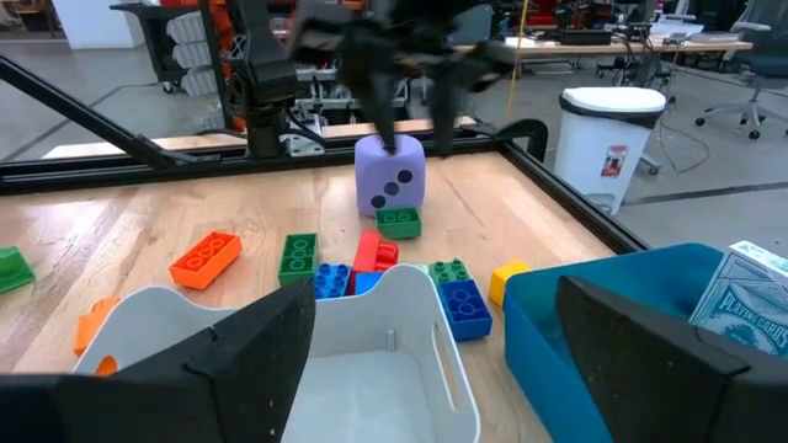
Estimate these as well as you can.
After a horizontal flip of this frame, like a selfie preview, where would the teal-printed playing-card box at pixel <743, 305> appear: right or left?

Left

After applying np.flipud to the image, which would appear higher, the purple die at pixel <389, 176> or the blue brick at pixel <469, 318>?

The blue brick

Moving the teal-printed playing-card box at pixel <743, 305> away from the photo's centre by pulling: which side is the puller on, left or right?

Right

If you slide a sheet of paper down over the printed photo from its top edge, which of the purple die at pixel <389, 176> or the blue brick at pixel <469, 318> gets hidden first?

The purple die

